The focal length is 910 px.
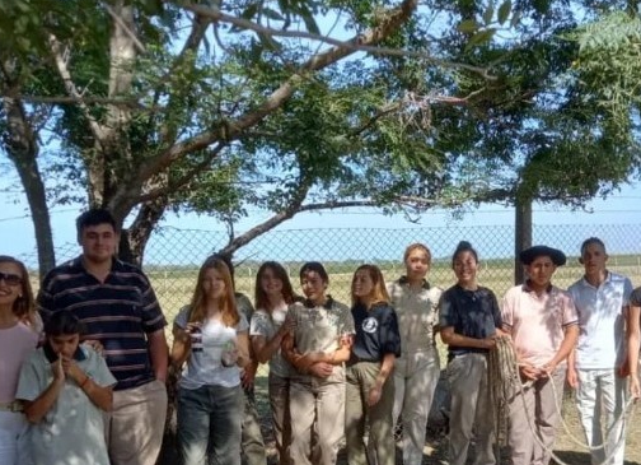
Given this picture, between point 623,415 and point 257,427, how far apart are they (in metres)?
2.35

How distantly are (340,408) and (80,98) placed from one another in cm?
314

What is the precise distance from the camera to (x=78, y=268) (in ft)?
14.8

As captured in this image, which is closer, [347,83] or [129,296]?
[129,296]

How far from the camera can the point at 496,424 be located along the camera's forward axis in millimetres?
5796

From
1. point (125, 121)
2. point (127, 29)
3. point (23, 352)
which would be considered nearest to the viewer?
point (127, 29)

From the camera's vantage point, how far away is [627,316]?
5739mm

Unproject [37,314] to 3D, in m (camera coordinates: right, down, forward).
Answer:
(-1.34, 0.39, 4.38)

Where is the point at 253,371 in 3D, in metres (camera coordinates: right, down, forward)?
(-0.40, 0.83, 5.42)

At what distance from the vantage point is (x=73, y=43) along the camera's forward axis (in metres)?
3.61

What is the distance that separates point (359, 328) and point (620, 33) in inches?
93.8

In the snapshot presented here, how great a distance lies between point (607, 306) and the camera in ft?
19.4

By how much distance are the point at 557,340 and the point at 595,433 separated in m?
0.68

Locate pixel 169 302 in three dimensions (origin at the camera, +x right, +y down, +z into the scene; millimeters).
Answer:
(-1293, 603, 7872)

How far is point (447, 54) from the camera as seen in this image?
5.86 m

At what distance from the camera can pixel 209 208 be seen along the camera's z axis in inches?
239

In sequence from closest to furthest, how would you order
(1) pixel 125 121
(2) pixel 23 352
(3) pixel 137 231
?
(2) pixel 23 352
(1) pixel 125 121
(3) pixel 137 231

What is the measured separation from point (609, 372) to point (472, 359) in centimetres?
92

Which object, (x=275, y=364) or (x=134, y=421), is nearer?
(x=134, y=421)

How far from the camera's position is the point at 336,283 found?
22.1 ft

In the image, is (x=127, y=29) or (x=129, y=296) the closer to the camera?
(x=127, y=29)

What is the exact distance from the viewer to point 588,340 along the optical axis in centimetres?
592

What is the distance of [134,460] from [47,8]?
8.24 ft
